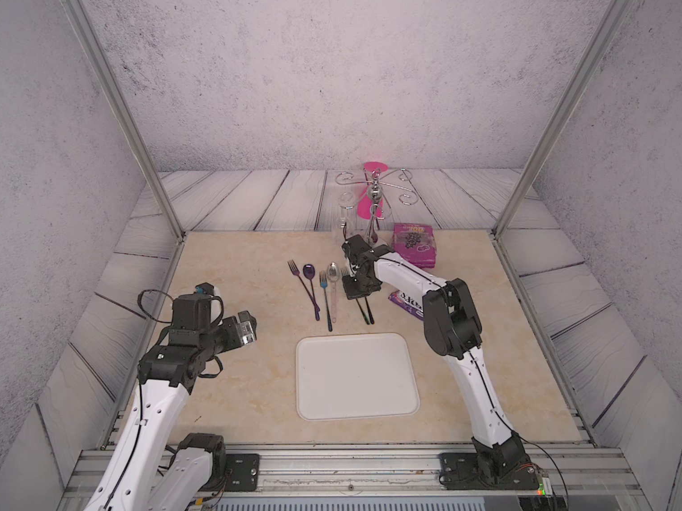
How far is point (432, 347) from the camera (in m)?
0.671
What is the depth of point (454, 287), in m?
0.636
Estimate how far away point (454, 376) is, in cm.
66.5
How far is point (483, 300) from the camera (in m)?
1.053
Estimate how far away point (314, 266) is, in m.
1.125
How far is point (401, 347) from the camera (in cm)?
94.0
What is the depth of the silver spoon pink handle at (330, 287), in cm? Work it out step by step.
Actual span ≈ 17.0 cm
Edge pixels: (330, 261), (330, 313)
Span in pixels = 313 - 261 = 52 px
Focal length ≈ 340 px
Depth = focal length × actual span / span in pixels = 340 × 17.0 / 52 = 111.2 cm
